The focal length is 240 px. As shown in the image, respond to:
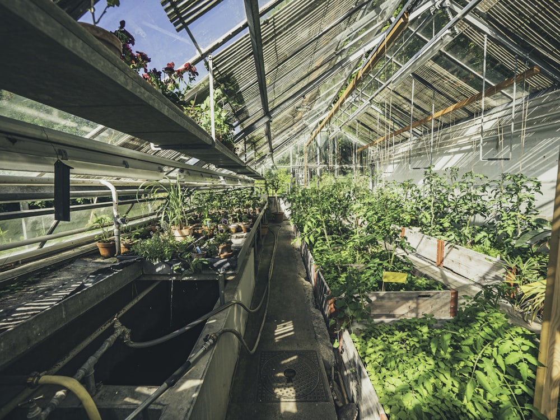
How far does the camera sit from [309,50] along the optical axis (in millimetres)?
3801

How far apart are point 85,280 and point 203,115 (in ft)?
5.88

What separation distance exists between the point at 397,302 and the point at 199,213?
3163mm

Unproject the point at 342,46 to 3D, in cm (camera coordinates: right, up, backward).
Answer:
(122, 319, -472)

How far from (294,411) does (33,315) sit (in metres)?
1.99

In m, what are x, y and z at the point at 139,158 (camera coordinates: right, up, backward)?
(-0.98, 0.36, -1.68)

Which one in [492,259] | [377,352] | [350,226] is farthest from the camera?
[350,226]

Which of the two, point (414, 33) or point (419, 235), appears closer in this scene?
point (414, 33)

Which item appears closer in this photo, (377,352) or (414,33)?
(377,352)

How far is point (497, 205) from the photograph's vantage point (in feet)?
14.5

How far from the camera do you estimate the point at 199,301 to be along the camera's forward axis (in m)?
3.29

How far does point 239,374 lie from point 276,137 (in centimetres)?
837

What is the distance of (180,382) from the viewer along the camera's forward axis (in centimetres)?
148

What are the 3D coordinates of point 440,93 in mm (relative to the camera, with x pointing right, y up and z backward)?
(4421, 3202, -6652)

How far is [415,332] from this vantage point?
1895 mm

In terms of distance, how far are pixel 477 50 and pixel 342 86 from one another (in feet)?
9.77

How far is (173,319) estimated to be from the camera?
10.9 feet

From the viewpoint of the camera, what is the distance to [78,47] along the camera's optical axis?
2.11 ft

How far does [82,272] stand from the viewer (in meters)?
1.88

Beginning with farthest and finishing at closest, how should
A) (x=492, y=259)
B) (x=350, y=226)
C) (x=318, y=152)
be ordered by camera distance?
(x=318, y=152)
(x=350, y=226)
(x=492, y=259)

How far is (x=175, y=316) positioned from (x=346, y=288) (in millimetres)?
2509

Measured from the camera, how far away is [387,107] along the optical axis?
8867 mm
